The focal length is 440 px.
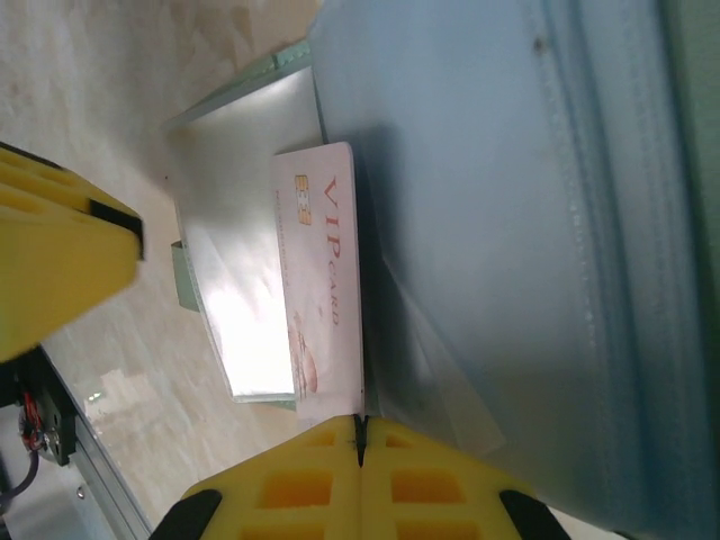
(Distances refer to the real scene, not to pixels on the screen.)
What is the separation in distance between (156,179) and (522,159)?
0.522 feet

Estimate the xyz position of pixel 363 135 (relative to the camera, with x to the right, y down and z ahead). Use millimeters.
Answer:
(1, -28, 88)

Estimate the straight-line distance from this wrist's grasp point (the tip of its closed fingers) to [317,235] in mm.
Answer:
45

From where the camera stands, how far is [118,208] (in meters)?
0.134

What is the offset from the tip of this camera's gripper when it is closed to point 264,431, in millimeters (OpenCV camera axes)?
(-36, 23, 72)

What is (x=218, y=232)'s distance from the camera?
0.461ft

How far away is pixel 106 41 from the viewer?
18.7 centimetres

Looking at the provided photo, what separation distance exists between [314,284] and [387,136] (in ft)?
0.115

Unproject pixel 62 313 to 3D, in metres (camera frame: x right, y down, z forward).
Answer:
(-0.073, 0.009, 0.107)

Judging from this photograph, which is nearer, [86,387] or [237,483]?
[237,483]

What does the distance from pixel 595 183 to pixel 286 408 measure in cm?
12.2

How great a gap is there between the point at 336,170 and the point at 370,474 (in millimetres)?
53

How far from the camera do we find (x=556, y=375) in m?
0.068

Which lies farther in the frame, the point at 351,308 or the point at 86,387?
the point at 86,387

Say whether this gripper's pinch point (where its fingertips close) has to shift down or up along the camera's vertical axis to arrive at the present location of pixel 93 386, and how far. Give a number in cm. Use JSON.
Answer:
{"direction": "down", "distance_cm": 3.8}

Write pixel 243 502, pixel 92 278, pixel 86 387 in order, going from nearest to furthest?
pixel 243 502 < pixel 92 278 < pixel 86 387

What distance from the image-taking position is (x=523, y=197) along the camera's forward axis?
6.8 centimetres

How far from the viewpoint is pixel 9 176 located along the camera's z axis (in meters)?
0.120

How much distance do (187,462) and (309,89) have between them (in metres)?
0.191

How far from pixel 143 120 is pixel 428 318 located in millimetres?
157

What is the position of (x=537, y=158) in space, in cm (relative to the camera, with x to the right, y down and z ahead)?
(2.6, -1.7, 6.6)

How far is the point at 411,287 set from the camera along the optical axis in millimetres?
86

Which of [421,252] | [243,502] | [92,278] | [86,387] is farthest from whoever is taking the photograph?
[86,387]

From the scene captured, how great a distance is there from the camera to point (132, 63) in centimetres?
17.7

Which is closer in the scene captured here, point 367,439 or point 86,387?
point 367,439

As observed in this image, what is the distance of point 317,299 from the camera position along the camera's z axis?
0.098 m

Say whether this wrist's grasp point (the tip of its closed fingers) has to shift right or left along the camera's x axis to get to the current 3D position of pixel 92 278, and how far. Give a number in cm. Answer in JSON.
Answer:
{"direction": "left", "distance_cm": 6.9}
